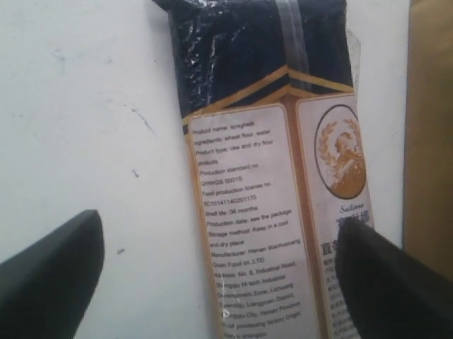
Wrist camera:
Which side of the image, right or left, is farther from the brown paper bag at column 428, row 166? Left.
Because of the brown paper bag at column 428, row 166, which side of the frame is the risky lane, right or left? Right.
